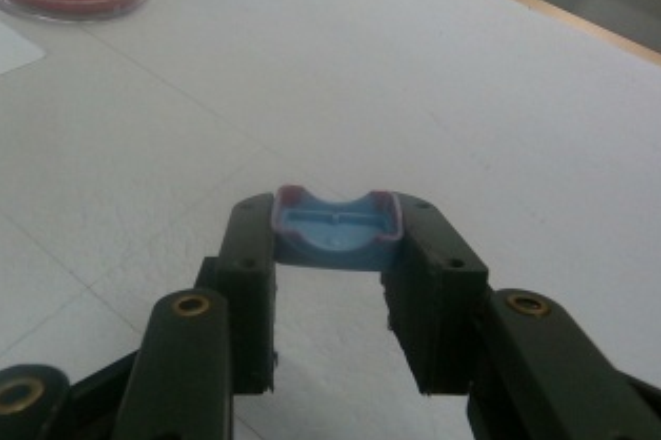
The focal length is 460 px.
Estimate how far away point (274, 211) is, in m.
0.083
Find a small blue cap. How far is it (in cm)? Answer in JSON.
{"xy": [333, 230], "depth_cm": 8.2}
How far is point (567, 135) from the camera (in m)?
0.253
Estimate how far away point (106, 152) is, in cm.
17.6
